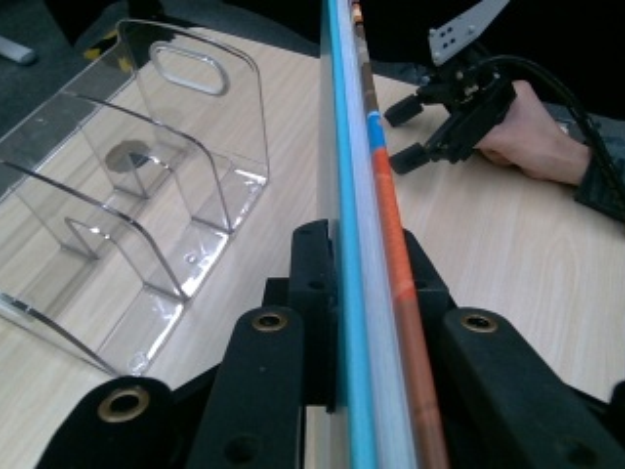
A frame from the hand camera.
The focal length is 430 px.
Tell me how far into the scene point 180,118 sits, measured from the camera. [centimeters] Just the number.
42.8
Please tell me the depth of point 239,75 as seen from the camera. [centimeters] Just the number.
35.6
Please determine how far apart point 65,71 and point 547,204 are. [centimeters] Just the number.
173.4
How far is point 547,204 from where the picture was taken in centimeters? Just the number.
43.8
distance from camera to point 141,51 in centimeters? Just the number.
37.7
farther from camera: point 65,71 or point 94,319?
point 65,71
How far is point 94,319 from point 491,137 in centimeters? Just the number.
40.4
